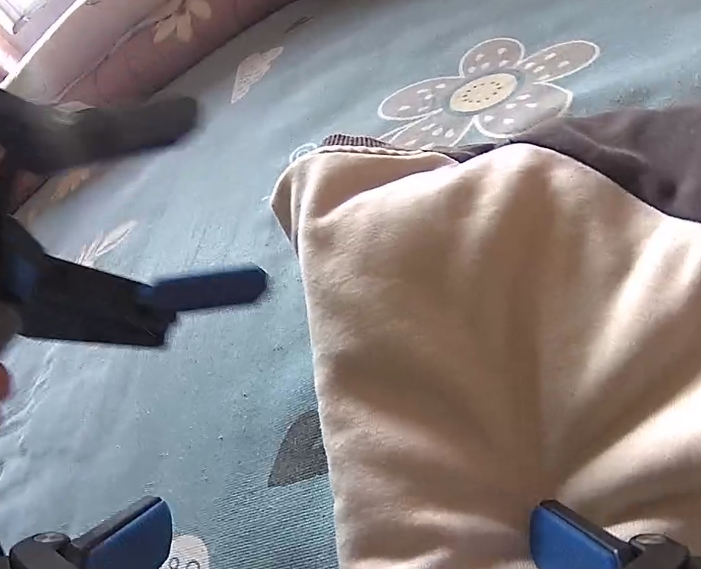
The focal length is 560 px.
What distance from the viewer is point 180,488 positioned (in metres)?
0.268

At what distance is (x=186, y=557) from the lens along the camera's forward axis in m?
0.237

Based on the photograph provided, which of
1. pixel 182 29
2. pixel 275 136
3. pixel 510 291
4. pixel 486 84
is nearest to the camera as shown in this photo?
pixel 510 291

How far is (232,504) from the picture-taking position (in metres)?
0.243

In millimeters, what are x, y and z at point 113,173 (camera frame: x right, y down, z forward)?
(-322, -161, 723)

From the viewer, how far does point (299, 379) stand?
27.0cm

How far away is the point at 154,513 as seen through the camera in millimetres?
114

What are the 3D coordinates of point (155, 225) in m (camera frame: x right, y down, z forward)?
(-0.178, -0.058, 0.500)

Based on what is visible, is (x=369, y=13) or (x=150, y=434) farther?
(x=369, y=13)

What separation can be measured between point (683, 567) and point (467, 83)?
354 millimetres

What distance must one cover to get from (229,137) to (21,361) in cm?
31.1

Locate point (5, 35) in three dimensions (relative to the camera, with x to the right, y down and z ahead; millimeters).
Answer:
(-1662, -1300, 2216)

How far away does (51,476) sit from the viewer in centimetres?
34.8

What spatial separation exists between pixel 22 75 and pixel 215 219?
0.789m

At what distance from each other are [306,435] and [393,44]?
1.234 ft

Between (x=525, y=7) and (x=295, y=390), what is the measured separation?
14.04 inches

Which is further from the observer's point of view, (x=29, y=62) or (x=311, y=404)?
(x=29, y=62)

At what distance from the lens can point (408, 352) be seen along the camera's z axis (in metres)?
0.148

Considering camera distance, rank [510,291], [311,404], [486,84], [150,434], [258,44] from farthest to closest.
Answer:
[258,44]
[486,84]
[150,434]
[311,404]
[510,291]

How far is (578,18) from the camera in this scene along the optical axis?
0.357 m

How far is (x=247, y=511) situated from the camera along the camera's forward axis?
0.773 feet

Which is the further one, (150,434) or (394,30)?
(394,30)

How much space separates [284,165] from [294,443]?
249 millimetres
